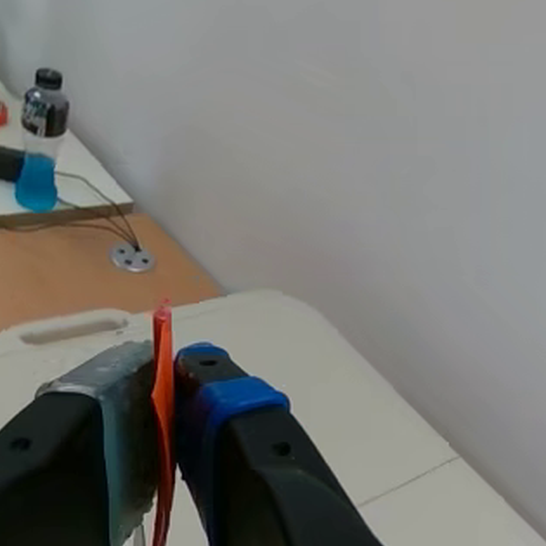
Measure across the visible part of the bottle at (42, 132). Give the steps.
Physical span ≈ 22.7 cm
Edge pixels: (32, 210), (51, 69)
Span in pixels = √((51 - 32)² + (210 - 69)²) = 142 px
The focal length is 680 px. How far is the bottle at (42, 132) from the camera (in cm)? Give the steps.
Distance = focal length × physical span / span in pixels = 680 × 22.7 / 142 = 108.7 cm
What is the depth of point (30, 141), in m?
1.06
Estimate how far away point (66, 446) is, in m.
0.09
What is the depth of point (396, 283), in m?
0.83
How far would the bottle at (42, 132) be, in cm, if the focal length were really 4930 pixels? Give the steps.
Distance = focal length × physical span / span in pixels = 4930 × 22.7 / 142 = 788.1 cm
